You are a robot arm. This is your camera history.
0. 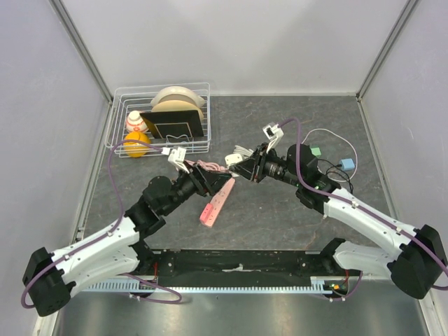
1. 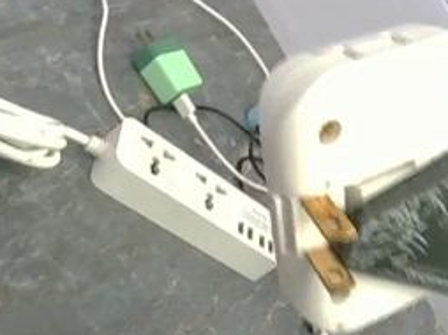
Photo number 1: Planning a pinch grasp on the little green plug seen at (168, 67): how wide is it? Around 1.7 inches.
